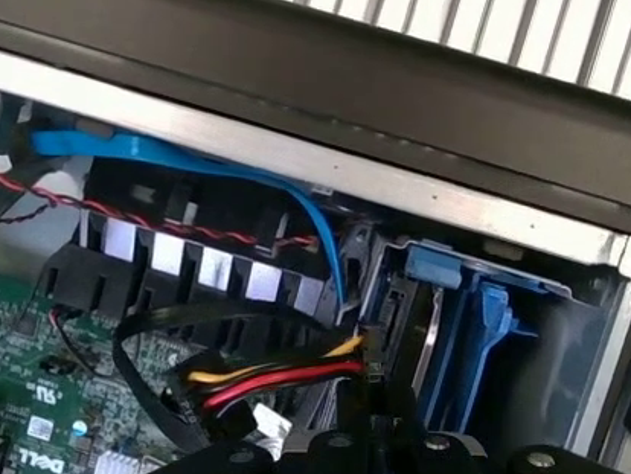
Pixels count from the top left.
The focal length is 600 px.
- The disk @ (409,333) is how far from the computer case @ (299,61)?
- 88 millimeters
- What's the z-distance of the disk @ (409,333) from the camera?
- 187 millimeters
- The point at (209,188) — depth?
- 236 millimeters
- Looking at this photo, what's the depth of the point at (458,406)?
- 214 millimeters
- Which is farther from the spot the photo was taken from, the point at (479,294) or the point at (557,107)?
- the point at (479,294)
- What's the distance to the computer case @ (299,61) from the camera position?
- 166 millimeters
